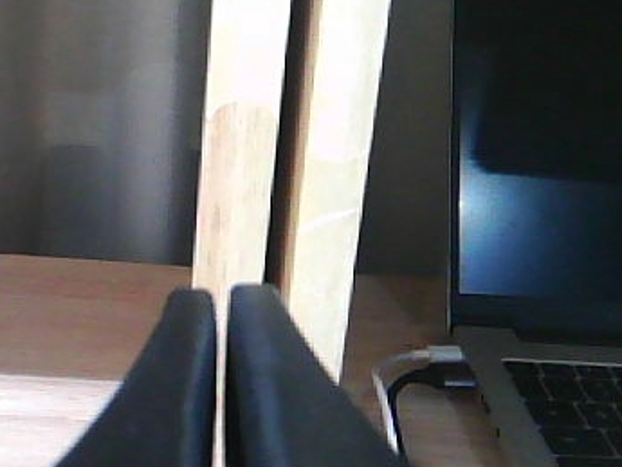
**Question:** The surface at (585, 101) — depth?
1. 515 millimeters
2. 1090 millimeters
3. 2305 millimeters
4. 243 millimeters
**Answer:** 1

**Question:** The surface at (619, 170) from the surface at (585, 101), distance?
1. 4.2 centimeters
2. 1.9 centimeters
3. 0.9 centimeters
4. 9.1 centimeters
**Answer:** 1

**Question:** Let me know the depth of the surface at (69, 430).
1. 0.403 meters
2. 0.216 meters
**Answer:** 1

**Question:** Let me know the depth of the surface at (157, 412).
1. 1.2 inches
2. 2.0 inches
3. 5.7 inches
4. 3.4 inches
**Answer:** 4

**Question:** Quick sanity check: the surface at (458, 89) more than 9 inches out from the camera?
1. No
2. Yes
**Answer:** 2

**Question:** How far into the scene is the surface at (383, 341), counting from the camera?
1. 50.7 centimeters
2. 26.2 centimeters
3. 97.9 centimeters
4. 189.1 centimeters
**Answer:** 1

